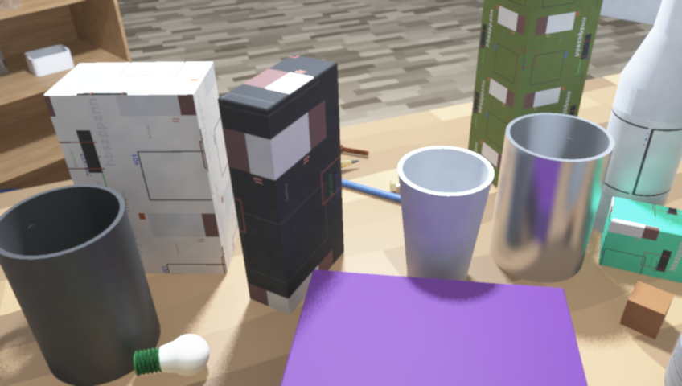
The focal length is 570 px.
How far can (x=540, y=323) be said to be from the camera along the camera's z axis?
37.3 centimetres

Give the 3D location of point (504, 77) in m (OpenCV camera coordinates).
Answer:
(0.149, -0.105, 0.521)

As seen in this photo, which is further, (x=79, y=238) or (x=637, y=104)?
(x=637, y=104)

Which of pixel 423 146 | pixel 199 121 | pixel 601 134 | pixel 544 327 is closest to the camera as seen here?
pixel 544 327

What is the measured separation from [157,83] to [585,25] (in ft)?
1.178

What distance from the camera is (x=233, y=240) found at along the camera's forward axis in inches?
19.82

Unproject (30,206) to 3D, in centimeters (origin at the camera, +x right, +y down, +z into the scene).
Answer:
(-20.6, 0.9, 38.0)

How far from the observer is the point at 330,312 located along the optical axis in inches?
15.23

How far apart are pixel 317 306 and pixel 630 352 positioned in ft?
0.724

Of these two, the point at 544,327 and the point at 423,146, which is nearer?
the point at 544,327

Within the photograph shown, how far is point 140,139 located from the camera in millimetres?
410

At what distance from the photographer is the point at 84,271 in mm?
341

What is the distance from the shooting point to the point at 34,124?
1716 millimetres

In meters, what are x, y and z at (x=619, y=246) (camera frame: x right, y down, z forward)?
(0.223, 0.043, 0.458)

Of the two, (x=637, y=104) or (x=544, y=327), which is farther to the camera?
(x=637, y=104)

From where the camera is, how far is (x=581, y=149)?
45.8cm

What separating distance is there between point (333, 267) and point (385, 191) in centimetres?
11.3

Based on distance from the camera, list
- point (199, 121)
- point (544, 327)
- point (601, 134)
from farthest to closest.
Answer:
1. point (601, 134)
2. point (199, 121)
3. point (544, 327)

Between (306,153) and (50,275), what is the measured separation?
0.176m

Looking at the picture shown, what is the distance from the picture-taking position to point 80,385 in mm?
388

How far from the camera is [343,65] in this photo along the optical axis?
258.5 cm

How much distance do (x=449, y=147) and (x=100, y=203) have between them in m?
0.257

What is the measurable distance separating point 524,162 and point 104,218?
0.303 meters
